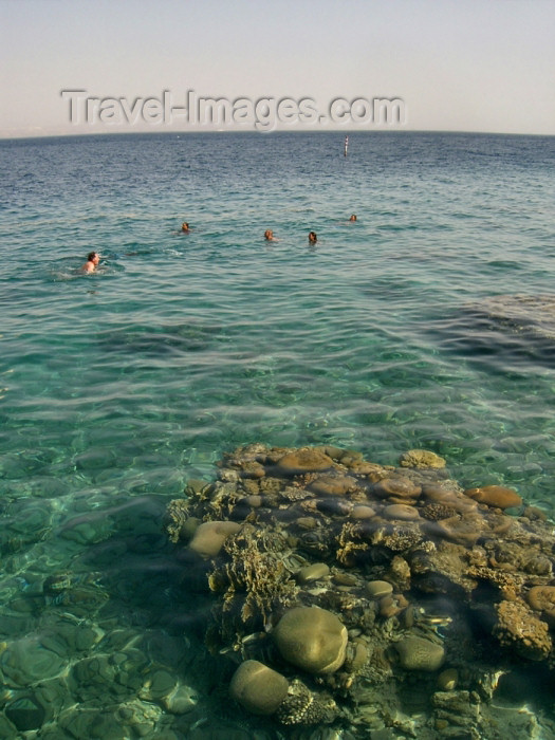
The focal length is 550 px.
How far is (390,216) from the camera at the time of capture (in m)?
33.7

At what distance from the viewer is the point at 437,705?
5270mm

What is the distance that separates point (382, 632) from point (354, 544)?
1.34m

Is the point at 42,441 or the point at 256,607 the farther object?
the point at 42,441

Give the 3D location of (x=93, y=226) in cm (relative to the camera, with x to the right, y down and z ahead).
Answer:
(-1051, -819, 3150)

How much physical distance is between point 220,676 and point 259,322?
11221mm

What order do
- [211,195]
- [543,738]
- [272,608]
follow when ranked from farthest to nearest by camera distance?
1. [211,195]
2. [272,608]
3. [543,738]

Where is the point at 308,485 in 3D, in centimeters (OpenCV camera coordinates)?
(47, 179, 854)

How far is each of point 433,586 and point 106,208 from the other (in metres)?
36.7

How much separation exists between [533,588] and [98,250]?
23.9 metres

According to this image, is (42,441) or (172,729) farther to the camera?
(42,441)

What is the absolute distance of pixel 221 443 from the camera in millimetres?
10062

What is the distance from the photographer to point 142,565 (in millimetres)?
7305

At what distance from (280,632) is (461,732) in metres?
1.87

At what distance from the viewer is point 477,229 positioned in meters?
29.5

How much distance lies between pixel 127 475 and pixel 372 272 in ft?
48.2

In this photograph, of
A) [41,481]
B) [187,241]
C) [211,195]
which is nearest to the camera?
[41,481]

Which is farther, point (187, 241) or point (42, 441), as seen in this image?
point (187, 241)

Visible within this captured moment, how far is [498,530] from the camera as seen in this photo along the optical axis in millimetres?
7461

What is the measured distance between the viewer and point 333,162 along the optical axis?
77.8 metres

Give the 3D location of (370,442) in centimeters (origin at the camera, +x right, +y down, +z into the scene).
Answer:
(169, 131, 999)

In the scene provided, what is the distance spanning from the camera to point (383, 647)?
578cm

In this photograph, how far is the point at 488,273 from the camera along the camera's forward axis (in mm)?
20906
